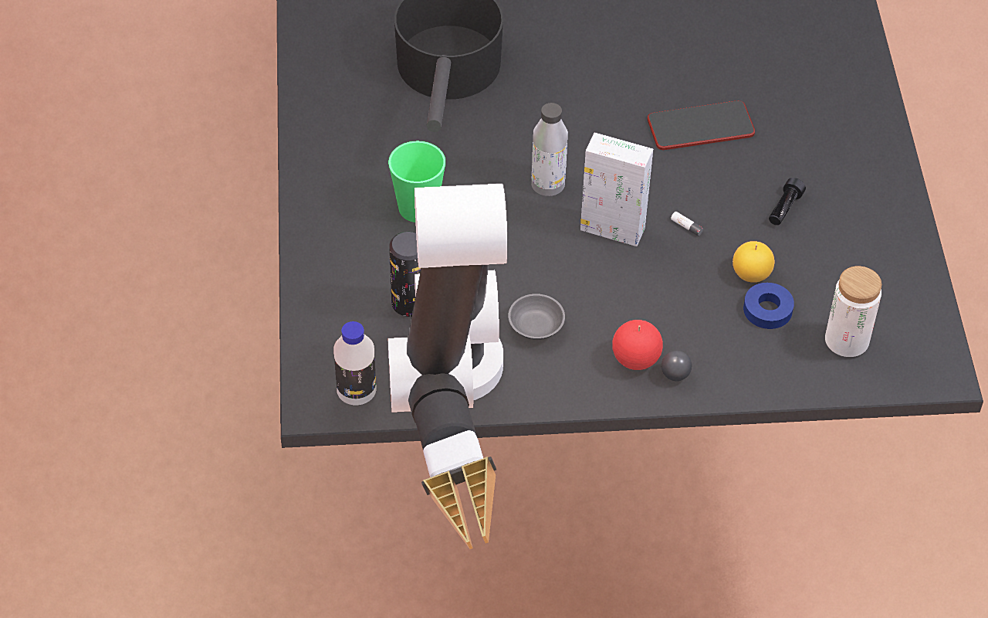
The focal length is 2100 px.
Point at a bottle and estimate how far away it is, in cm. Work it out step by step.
Location: (354, 365)
Opposite edges: (335, 364), (374, 361)
Size in the image = sqrt((374 - 335)^2 + (364 - 361)^2) = 39 px
Physical size: about 5.4 cm
Distance = focal length * physical size / size in the image = 2100 * 5.4 / 39 = 290.8 cm
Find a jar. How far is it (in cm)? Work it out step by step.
Location: (854, 311)
Opposite edges: (831, 306), (875, 316)
Size in the image = sqrt((875 - 831)^2 + (316 - 306)^2) = 45 px
Physical size: about 6.1 cm
Distance = focal length * physical size / size in the image = 2100 * 6.1 / 45 = 284.7 cm
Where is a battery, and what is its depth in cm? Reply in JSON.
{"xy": [687, 223], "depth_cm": 312.0}
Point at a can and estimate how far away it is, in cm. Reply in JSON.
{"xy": [404, 272], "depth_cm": 293.7}
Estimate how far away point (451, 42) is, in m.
3.365
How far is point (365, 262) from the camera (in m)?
3.082
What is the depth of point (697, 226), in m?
3.114
